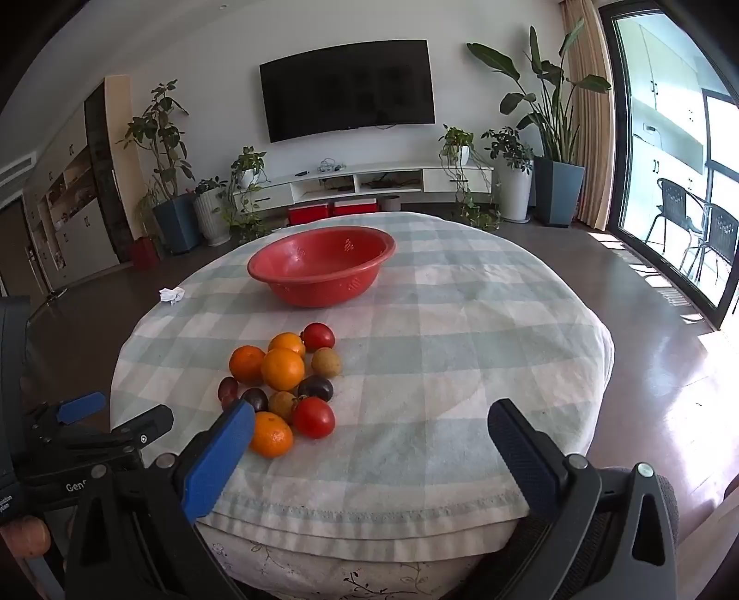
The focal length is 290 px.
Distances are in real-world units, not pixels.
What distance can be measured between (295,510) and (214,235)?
2.533 m

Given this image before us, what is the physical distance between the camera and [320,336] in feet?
0.894

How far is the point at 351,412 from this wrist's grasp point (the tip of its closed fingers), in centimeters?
10.4

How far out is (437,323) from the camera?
306 mm

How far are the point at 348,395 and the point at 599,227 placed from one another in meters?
2.676

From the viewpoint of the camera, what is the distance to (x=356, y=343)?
0.967 ft

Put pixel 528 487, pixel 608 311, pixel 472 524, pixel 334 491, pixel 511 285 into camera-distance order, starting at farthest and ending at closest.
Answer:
pixel 608 311, pixel 511 285, pixel 334 491, pixel 472 524, pixel 528 487

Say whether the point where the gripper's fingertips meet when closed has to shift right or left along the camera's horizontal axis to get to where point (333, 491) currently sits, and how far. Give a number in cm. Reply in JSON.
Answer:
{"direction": "left", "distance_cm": 2.6}

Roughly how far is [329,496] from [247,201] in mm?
2294

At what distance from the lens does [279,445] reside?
181 millimetres

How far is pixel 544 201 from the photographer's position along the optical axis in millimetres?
1799

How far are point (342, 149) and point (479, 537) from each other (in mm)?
2465

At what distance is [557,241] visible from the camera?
1.635 m

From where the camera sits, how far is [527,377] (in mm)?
229

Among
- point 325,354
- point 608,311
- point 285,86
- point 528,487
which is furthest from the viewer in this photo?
point 285,86

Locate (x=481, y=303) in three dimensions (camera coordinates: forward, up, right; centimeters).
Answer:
(32.7, 2.1, 13.6)

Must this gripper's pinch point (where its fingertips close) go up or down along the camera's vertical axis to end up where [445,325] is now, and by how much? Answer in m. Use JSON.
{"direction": "up", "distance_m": 0.032}

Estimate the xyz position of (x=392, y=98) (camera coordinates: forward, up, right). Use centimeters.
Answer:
(169.5, 172.0, 17.0)

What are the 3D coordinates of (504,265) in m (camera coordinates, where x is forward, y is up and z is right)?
(0.404, 0.086, 0.211)

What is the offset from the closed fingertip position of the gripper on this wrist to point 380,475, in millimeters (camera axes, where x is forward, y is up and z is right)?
(45, -70, 6)

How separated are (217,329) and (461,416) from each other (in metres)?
0.310

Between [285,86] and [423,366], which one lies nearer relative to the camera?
[423,366]

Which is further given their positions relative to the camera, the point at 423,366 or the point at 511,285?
the point at 511,285

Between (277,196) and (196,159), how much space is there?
106.3 centimetres

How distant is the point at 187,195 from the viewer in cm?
200.3

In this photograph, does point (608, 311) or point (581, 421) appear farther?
point (608, 311)

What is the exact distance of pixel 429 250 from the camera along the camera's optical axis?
1.529ft
